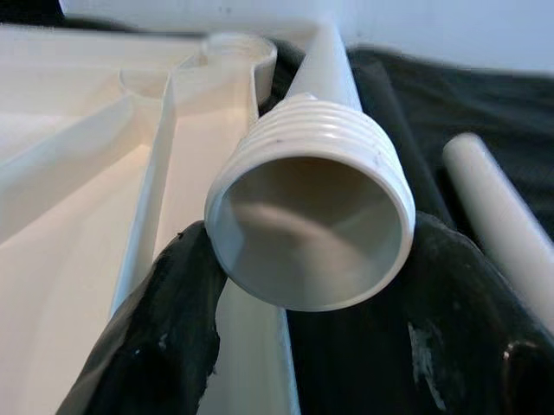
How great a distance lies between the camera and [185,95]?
0.209 meters

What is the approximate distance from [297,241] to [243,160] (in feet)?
0.113

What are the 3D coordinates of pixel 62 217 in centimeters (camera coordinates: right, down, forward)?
(-9.0, 0.6, 14.5)

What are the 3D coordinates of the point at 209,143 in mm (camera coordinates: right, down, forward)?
(-37, -33, 190)

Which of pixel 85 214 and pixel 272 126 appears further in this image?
pixel 85 214

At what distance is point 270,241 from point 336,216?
0.019 m

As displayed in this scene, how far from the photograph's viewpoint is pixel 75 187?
15.7cm

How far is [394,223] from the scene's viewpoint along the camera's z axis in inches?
3.01

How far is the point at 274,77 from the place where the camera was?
0.289 metres

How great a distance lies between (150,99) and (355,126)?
0.148 meters

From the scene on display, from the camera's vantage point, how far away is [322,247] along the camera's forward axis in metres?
0.093

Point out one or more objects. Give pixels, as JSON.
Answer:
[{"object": "white table leg", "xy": [312, 199]}]

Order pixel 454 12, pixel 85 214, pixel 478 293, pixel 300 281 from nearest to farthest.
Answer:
pixel 478 293 < pixel 300 281 < pixel 85 214 < pixel 454 12

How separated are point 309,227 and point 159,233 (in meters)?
0.067

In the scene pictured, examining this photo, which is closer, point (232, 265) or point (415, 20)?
point (232, 265)

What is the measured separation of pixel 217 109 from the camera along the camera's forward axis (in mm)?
213

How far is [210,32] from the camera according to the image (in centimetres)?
34.8

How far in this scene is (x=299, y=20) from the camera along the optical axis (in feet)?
1.118
